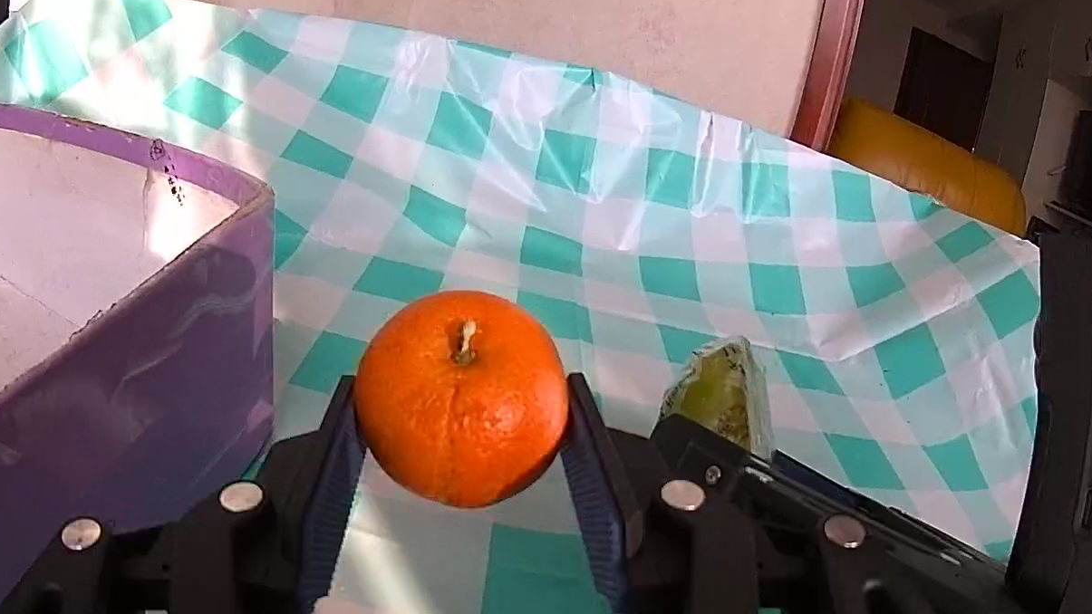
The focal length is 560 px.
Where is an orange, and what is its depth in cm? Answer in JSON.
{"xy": [459, 395], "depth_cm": 9.9}
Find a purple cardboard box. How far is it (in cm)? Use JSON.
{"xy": [6, 321], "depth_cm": 24.4}
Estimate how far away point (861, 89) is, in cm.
354.3
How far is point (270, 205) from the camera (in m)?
0.187
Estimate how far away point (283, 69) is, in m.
0.523
